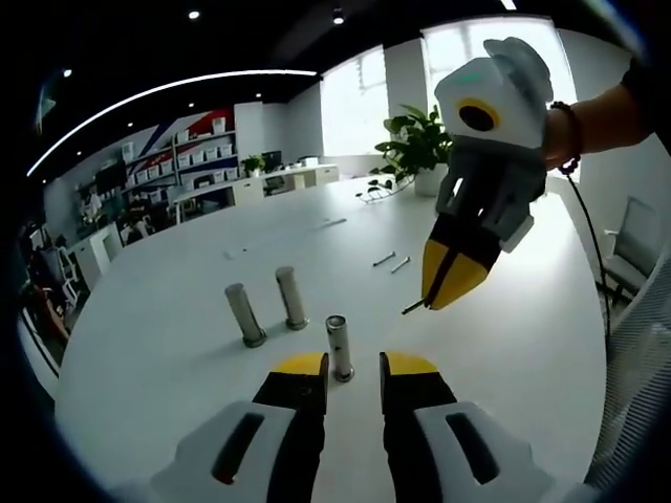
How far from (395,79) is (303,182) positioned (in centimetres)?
211.3

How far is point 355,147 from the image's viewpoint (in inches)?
132.08

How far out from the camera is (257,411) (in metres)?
0.053

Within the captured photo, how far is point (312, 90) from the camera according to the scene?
3637 mm

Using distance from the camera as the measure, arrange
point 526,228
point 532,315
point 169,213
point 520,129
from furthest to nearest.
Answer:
point 169,213, point 532,315, point 526,228, point 520,129

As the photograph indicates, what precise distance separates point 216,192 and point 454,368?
16.269 ft

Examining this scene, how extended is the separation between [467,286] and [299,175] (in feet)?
11.695

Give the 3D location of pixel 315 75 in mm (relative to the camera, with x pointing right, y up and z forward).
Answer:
(-693, 3596, 3348)

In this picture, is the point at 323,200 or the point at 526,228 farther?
the point at 323,200

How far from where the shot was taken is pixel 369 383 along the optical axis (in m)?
0.156

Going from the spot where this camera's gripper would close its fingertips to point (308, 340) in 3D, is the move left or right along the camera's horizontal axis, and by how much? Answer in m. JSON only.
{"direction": "left", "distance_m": 0.043}

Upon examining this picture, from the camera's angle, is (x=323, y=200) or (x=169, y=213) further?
(x=169, y=213)

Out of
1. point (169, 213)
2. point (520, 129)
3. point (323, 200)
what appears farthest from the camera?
point (169, 213)

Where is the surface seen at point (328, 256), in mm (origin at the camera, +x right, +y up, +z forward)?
(-34, -2, 366)

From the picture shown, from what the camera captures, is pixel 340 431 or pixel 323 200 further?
pixel 323 200

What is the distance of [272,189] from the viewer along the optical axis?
13.030ft

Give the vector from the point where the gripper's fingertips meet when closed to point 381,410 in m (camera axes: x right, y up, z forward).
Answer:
(0.019, -0.054, 0.016)

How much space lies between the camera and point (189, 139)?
333.3 centimetres

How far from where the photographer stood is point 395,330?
8.16 inches

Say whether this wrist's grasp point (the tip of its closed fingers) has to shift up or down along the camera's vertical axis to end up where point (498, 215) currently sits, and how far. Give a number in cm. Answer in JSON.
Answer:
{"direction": "up", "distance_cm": 8.5}

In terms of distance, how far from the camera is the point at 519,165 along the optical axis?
4.34 inches

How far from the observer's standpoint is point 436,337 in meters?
0.192

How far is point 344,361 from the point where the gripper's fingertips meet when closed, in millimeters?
40

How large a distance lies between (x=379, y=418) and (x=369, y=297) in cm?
15.0

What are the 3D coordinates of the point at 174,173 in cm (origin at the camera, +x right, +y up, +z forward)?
(-364.2, 169.9, 331.9)

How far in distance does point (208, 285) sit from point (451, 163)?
0.357m

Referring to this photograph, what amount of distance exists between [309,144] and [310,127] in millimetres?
379
